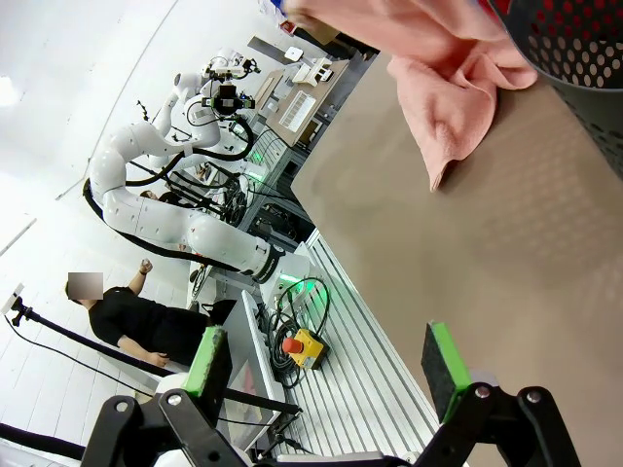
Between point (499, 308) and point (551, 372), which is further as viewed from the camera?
point (499, 308)

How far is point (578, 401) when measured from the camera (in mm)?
249

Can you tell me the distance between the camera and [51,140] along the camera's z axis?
281.9 centimetres

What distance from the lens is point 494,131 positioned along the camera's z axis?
501mm

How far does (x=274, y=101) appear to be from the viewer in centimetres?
241.6

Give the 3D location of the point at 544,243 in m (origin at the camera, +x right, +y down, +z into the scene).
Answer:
(0.282, 0.004, 0.363)

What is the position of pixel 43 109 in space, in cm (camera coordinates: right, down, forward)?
(-275.7, -133.7, 265.3)

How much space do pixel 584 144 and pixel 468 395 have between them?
43.5 centimetres

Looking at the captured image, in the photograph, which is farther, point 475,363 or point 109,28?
point 109,28

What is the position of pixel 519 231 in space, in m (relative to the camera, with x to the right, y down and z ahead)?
(0.268, -0.012, 0.402)

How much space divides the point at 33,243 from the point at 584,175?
10.336 ft

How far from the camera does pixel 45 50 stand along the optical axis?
2375 millimetres

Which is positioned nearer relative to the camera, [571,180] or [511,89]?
[571,180]

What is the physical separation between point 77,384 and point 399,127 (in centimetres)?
203.1

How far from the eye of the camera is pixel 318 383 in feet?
2.759

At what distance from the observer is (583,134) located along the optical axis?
0.355 metres

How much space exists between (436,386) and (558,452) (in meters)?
0.057

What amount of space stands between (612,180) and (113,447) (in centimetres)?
48.6

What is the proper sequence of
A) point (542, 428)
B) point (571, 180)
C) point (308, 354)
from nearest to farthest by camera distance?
point (542, 428) < point (571, 180) < point (308, 354)

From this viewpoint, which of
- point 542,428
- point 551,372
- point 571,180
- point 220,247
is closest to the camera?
point 542,428

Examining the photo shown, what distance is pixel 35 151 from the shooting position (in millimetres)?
2807

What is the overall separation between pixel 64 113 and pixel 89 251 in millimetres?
1495

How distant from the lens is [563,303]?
0.313m
